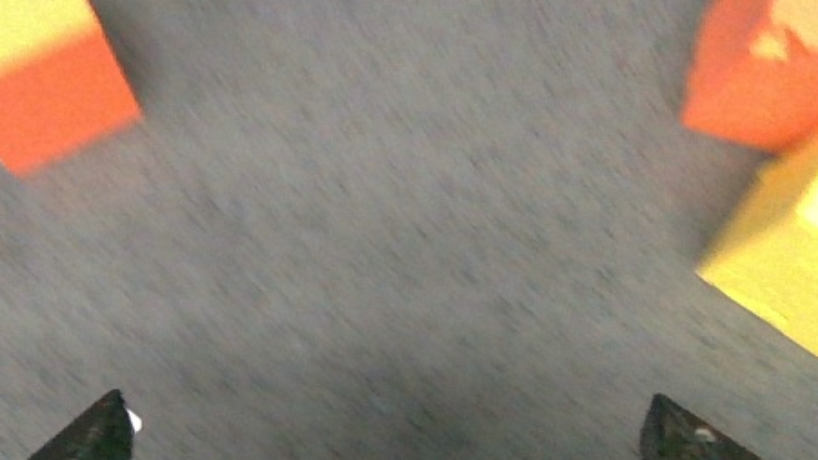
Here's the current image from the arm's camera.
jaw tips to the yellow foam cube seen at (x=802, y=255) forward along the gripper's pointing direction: 12.7 centimetres
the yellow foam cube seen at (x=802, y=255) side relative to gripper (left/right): Right
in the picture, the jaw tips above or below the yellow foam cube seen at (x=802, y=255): Below
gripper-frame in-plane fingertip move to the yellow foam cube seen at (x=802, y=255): Right 14.9 centimetres and down 3.9 centimetres
